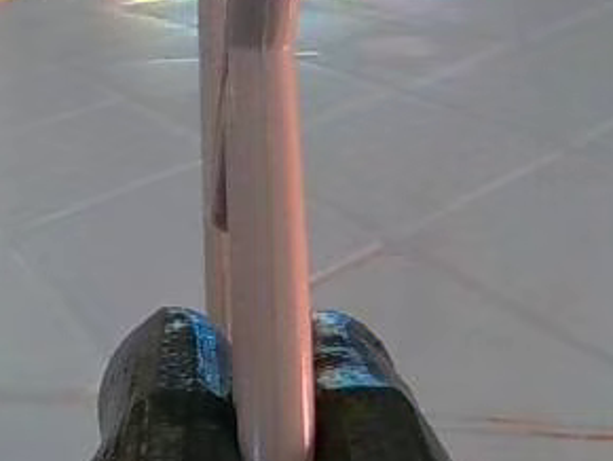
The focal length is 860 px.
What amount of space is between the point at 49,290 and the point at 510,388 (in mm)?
145

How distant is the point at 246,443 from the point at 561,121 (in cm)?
34.6

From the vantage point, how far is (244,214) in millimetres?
75

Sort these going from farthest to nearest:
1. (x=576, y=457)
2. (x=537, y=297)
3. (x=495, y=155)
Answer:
(x=495, y=155)
(x=537, y=297)
(x=576, y=457)

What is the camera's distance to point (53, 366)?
0.755 ft

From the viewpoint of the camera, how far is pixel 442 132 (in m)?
0.387

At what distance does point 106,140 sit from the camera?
0.402 metres

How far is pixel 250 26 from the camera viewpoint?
0.081m

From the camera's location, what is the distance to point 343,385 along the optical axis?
0.237 ft

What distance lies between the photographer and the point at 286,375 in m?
0.069

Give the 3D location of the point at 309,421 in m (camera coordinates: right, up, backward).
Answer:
(0.000, -0.015, -0.069)

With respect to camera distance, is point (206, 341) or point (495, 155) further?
point (495, 155)

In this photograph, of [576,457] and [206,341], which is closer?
[206,341]

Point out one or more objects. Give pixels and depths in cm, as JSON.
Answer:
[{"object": "pink bar", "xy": [261, 117], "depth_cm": 7.8}]

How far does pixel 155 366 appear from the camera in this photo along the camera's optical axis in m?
0.073

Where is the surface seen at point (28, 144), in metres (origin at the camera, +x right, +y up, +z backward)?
(-0.135, 0.042, -0.407)

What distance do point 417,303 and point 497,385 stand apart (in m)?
0.044

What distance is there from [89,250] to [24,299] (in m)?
0.036
